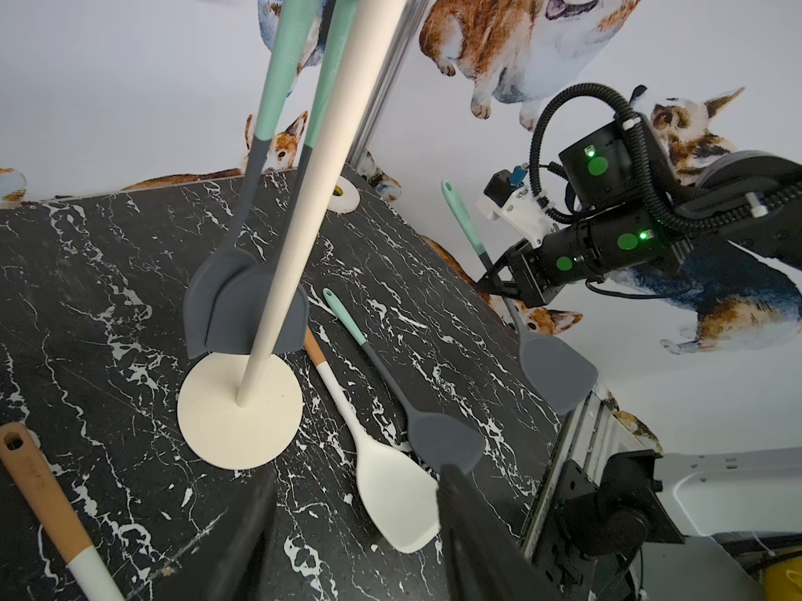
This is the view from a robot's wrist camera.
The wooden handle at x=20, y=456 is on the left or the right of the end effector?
left

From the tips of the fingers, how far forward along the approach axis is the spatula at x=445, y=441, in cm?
Close to 25.6 centimetres.

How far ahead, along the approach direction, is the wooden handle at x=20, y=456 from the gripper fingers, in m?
Around 0.127 metres to go.

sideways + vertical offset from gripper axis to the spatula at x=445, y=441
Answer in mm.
Shift 115 millimetres right and 282 millimetres down.

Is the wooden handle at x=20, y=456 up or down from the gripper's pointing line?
Move down.

